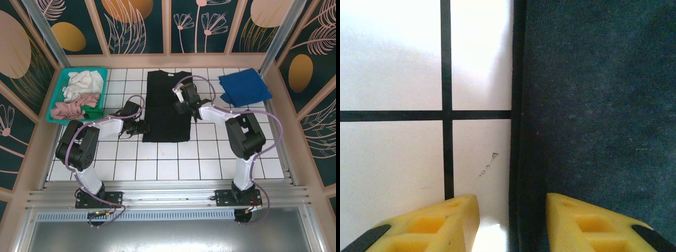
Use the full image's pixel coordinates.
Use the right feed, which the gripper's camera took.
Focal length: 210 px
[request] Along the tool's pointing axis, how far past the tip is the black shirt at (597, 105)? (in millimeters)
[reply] 28 millimeters ahead.
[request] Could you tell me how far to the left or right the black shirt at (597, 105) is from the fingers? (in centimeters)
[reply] Roughly 4.3 centimeters to the right.
